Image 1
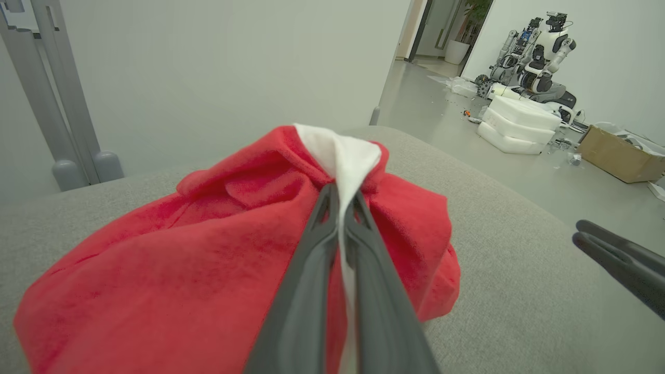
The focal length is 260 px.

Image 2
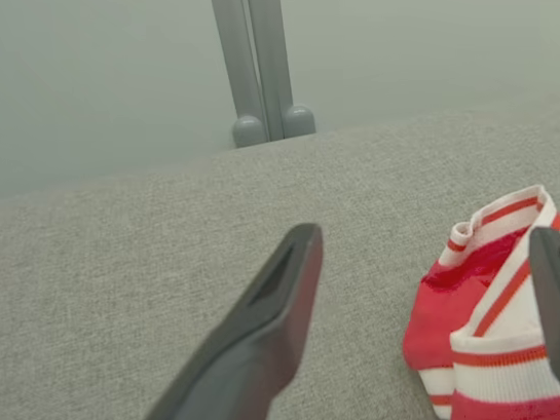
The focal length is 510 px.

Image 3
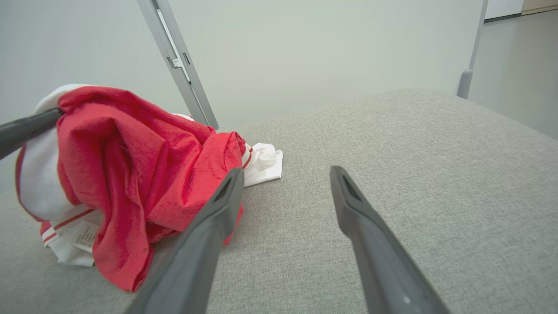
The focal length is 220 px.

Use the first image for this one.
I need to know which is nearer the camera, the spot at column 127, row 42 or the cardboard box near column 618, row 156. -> spot at column 127, row 42
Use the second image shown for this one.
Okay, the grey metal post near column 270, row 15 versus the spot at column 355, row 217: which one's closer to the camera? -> spot at column 355, row 217
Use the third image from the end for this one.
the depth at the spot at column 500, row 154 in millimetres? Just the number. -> 1707
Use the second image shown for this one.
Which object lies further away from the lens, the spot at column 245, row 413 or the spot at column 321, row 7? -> spot at column 321, row 7
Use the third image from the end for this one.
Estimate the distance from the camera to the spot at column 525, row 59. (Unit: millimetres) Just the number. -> 2357
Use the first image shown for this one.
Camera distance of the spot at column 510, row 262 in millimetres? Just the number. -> 301
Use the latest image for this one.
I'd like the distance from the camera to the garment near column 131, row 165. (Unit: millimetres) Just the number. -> 183
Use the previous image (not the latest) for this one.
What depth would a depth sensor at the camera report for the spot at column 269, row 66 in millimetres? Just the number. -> 641
